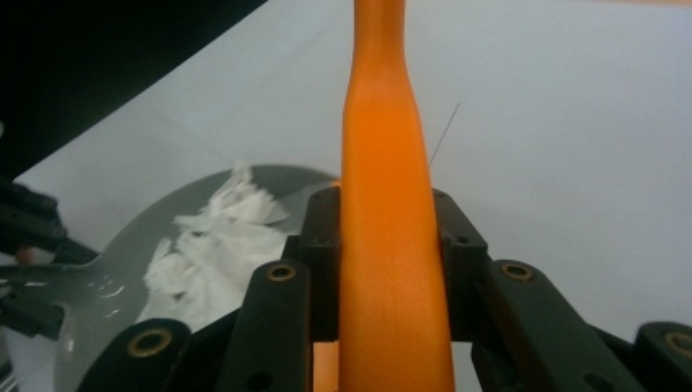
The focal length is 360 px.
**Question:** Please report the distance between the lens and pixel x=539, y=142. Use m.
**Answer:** About 0.231m.

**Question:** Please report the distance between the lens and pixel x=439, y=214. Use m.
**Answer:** About 0.090m.

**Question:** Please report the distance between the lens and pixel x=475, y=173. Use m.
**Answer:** About 0.229m.

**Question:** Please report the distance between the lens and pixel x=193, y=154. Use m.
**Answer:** About 0.321m.

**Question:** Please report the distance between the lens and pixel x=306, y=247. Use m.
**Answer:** About 0.076m.

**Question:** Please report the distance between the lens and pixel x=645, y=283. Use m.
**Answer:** About 0.166m.

